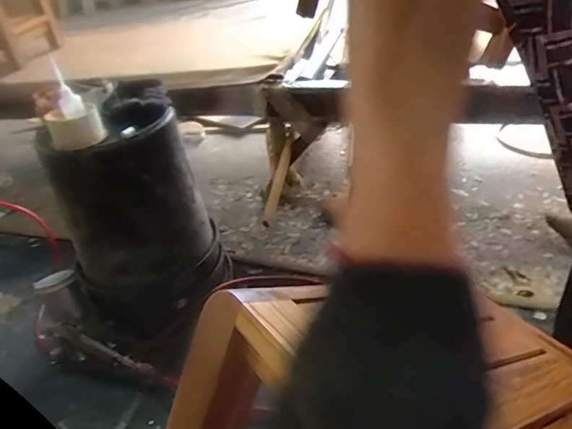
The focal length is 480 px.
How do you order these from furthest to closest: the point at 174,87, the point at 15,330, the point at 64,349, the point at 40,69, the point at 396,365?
the point at 40,69 > the point at 174,87 > the point at 15,330 > the point at 64,349 > the point at 396,365

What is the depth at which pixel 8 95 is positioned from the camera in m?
1.34

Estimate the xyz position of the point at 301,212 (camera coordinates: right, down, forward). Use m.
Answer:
(0.043, -0.005, 1.330)

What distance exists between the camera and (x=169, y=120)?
33.55 inches

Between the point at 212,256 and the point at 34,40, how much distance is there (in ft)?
3.58

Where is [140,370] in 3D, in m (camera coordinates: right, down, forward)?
(-0.279, 0.298, 0.912)

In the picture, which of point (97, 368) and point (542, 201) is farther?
point (542, 201)

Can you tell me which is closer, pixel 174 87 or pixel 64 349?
pixel 64 349

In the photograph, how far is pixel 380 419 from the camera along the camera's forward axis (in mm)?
223

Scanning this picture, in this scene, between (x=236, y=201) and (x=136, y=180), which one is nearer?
(x=136, y=180)

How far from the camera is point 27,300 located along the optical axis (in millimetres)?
1104

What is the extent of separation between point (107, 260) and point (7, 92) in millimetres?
794

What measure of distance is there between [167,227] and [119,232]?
0.09 metres

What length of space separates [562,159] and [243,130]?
1.12m

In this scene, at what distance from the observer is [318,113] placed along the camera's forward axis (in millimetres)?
1242

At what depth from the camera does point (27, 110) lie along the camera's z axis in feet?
4.66

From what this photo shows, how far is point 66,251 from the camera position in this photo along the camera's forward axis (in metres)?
1.20

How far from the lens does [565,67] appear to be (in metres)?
0.89

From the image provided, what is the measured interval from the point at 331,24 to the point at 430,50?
138.3cm

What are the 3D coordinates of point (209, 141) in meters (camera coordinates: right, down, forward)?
(-0.282, -0.269, 1.744)

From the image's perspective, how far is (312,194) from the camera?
141.3 centimetres

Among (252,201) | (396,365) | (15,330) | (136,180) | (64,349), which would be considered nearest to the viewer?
(396,365)

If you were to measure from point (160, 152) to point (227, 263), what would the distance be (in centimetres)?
43.0
